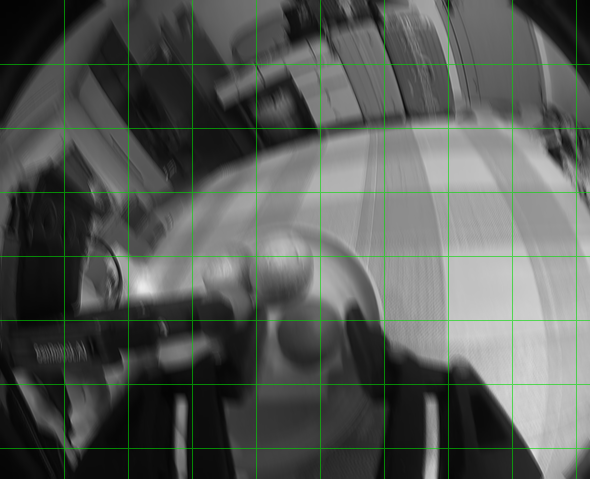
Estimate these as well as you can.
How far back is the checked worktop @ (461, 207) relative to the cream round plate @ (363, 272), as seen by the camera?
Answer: Approx. 3.4 cm.
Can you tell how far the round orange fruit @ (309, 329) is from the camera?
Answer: Approx. 11.4 cm.
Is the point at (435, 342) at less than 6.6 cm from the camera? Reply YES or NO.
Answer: NO.
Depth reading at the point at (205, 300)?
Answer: Approx. 12.0 cm.
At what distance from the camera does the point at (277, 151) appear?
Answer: Approx. 45.5 cm.
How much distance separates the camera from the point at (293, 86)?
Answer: Approx. 144.4 cm.
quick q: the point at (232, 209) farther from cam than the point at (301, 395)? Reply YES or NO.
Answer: YES.
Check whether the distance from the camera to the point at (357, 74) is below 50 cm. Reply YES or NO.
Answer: NO.
